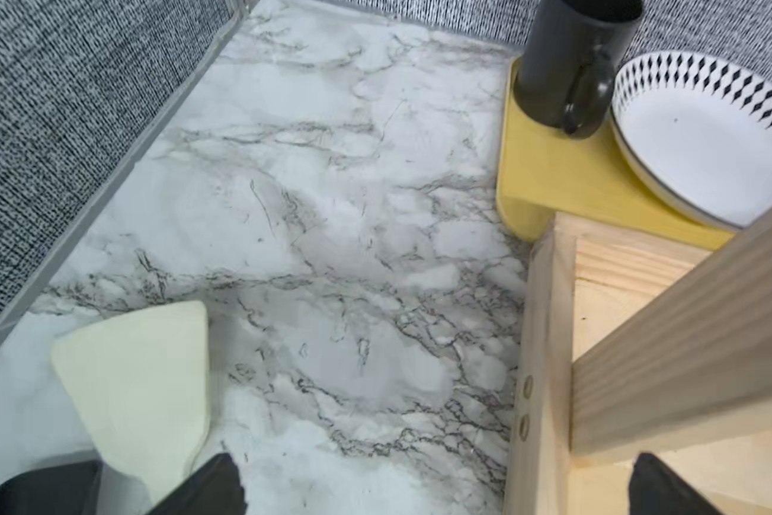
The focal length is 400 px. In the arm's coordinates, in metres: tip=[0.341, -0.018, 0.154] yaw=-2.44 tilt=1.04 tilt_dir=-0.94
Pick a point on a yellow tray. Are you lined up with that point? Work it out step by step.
Yellow tray: pixel (553, 173)
Going straight down, the gripper lands at: (392, 494)
Error right in the image ≈ 0.126 m
Error up in the image ≈ 0.220 m
Image right, in the arm's axes = (cos(yaw), sin(yaw)) = (cos(-2.44), sin(-2.44)) = (-0.764, -0.645)
Image up, in the arm's axes = (-sin(yaw), cos(yaw)) = (0.645, -0.764)
Move = error right * image right + error up * image up = 0.126 * (-0.764, -0.645) + 0.220 * (0.645, -0.764) = (0.046, -0.249) m
New position = tip + move = (0.341, -0.018) + (0.046, -0.249) = (0.387, -0.267) m
Length of the move = sqrt(0.046^2 + (-0.249)^2) = 0.253 m
Lined up (within 0.02 m)? 0.253 >= 0.02, so no
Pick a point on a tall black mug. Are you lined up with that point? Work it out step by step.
Tall black mug: pixel (605, 6)
Going straight down, the gripper lands at: (392, 494)
Error right in the image ≈ 0.158 m
Error up in the image ≈ 0.330 m
Image right, in the arm's axes = (cos(yaw), sin(yaw)) = (cos(-2.44), sin(-2.44)) = (-0.764, -0.645)
Image up, in the arm's axes = (-sin(yaw), cos(yaw)) = (0.645, -0.764)
Move = error right * image right + error up * image up = 0.158 * (-0.764, -0.645) + 0.330 * (0.645, -0.764) = (0.092, -0.354) m
New position = tip + move = (0.341, -0.018) + (0.092, -0.354) = (0.433, -0.372) m
Length of the move = sqrt(0.092^2 + (-0.354)^2) = 0.366 m
Lined up (within 0.02 m)? 0.366 >= 0.02, so no
